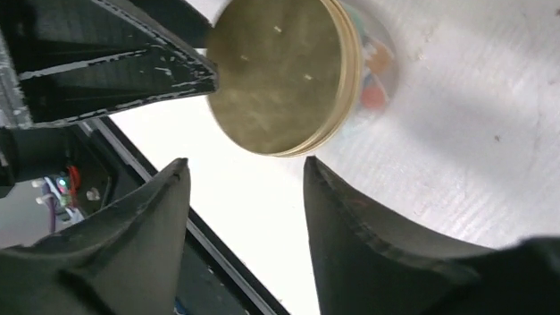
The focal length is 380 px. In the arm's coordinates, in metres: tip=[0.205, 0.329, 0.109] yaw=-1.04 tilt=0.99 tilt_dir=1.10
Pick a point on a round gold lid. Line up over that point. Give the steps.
Round gold lid: at (273, 47)
Spot straight below the gripper: (290, 150)
Error right in the image ≈ -0.010 m
Error up in the image ≈ 0.046 m
Image right, in the arm's axes = (cos(yaw), sin(yaw)) = (cos(-1.04), sin(-1.04)) = (0.506, -0.862)
Image up, in the arm's axes = (-sin(yaw), cos(yaw)) = (0.862, 0.506)
Move = error right · image right + error up · image up = -0.010 · (0.506, -0.862) + 0.046 · (0.862, 0.506) = (0.035, 0.032) m
Goal = tip + move = (0.205, 0.329) + (0.035, 0.032) = (0.240, 0.361) m
Distance to move = √(0.035² + 0.032²) = 0.047 m
Lined up to begin with (within 0.02 m)? 0.047 ≥ 0.02, so no
